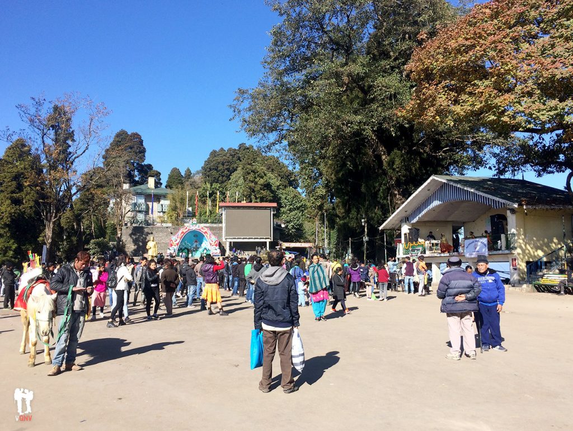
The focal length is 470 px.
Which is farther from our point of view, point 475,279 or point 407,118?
point 407,118

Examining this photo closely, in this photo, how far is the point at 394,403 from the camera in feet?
17.5

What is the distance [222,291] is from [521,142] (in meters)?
15.9

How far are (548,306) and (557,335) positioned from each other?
5963 millimetres

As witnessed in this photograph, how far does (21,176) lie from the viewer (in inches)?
1340

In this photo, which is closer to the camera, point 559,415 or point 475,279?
point 559,415

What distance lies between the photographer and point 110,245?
46250 millimetres

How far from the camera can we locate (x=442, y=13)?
26844mm

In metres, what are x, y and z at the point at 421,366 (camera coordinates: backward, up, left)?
(-6.95, -2.26, -2.01)

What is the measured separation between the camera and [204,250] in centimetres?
4259

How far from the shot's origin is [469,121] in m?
18.8

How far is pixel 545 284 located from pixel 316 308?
1219 centimetres

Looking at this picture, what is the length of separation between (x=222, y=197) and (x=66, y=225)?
1390 inches

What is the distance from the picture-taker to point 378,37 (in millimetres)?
28688

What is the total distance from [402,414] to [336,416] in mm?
714

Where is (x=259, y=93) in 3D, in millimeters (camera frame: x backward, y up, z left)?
(-30812, 8090, 1755)

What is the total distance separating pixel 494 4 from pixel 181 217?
159 ft

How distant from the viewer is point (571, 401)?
5.38 metres

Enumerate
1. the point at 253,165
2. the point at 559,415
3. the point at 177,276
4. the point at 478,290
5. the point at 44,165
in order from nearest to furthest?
the point at 559,415 < the point at 478,290 < the point at 177,276 < the point at 44,165 < the point at 253,165

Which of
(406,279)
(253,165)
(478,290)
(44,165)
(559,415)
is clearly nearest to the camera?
(559,415)

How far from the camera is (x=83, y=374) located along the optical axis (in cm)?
670

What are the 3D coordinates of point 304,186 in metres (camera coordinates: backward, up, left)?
(-37.53, 2.34, -1.42)

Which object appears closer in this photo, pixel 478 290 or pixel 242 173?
pixel 478 290
